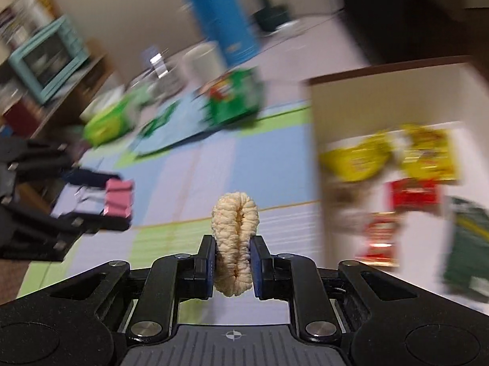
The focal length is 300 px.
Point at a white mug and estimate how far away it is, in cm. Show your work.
Position in the image: (204, 59)
Endpoints: (190, 70), (221, 54)
Apparent span = sqrt((221 - 190)^2 + (70 - 54)^2) = 35 px
True span ≈ 8.6 cm
Depth = focal length * true span / apparent span = 300 * 8.6 / 35 = 73.7 cm
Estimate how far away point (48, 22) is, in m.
1.186
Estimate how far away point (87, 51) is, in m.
1.405
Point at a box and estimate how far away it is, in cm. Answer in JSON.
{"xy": [372, 98], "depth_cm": 36.9}
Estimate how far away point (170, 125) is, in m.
0.588
